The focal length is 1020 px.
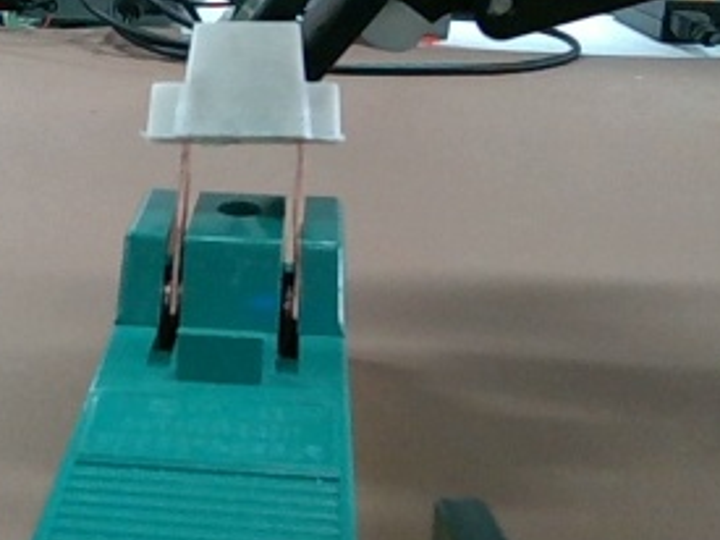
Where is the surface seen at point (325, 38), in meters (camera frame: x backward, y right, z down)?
(-0.229, -0.008, -0.053)

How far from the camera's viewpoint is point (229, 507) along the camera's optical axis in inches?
5.69

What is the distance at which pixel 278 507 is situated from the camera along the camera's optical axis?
0.478ft

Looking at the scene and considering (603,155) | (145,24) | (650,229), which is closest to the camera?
(650,229)

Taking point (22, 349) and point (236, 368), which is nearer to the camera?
point (236, 368)

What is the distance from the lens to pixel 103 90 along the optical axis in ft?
1.588

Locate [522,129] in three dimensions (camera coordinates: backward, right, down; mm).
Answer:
(-462, 71, -63)

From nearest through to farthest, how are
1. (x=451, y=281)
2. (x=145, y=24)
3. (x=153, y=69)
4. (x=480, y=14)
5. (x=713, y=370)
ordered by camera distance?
1. (x=480, y=14)
2. (x=713, y=370)
3. (x=451, y=281)
4. (x=153, y=69)
5. (x=145, y=24)

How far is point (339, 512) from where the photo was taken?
0.146m

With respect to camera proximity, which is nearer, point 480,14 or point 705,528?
point 705,528

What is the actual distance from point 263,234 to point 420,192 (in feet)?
0.608

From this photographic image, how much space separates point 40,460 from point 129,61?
39.0cm

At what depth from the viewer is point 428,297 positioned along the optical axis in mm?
287

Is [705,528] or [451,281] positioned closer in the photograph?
[705,528]

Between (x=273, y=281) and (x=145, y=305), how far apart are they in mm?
25

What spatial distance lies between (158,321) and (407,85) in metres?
0.364

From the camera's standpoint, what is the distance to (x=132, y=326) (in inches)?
7.38

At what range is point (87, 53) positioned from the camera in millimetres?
561

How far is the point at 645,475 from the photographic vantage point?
8.41 inches

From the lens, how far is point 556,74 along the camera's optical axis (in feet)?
1.889

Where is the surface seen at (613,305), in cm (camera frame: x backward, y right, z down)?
(-29.1, 6.8, 0.9)

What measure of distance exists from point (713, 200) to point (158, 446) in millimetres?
279

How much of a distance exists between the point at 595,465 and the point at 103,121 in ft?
0.946
